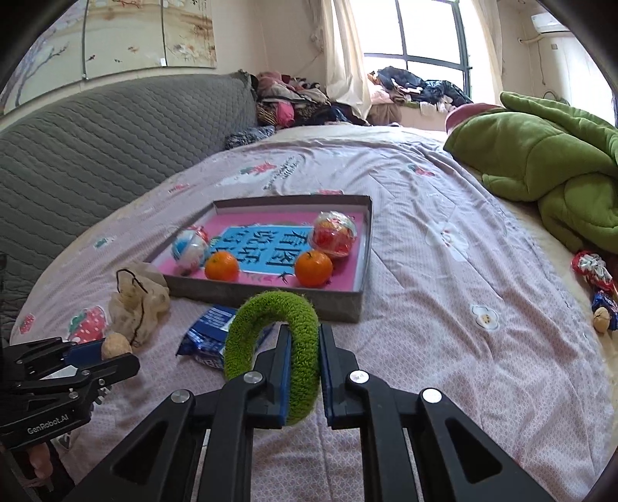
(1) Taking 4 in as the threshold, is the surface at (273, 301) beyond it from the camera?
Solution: Yep.
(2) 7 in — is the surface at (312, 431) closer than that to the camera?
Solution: Yep.
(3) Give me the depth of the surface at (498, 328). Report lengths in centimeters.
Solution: 16.5 cm.
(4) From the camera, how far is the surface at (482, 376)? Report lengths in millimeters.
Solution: 137 mm.
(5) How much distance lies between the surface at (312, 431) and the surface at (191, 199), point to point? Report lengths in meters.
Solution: 0.573 m.
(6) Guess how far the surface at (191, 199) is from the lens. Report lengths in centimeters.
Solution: 53.1 cm.
